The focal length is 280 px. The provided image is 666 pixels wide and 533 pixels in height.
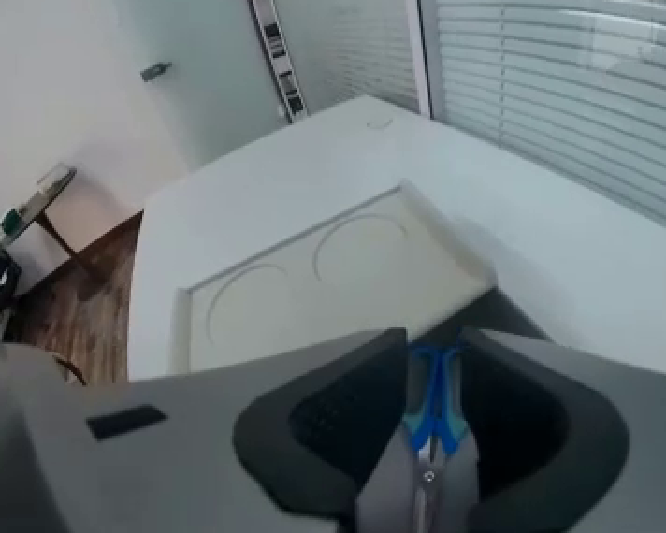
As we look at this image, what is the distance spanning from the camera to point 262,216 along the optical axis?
0.44m

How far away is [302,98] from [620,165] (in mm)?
1446

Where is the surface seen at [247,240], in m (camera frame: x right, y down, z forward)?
(-0.121, -0.034, 0.416)

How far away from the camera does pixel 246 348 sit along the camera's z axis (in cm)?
22.8

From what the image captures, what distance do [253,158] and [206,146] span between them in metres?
1.83

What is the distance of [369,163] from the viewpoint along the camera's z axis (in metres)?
0.43

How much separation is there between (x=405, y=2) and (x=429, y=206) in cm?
44.3

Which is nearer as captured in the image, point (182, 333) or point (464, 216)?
point (182, 333)

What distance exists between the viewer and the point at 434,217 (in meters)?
0.22

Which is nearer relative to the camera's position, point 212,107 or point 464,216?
point 464,216

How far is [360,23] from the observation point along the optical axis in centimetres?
52.6

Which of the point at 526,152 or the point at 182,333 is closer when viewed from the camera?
the point at 182,333

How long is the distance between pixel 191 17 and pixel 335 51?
1500 mm

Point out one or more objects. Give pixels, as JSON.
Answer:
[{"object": "container", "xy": [509, 318]}]

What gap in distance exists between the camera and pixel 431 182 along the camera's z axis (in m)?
0.36

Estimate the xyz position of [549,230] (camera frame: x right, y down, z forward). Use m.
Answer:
(0.235, -0.029, 0.251)

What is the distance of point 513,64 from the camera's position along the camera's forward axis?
0.27 m

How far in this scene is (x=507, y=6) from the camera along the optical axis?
0.717 ft
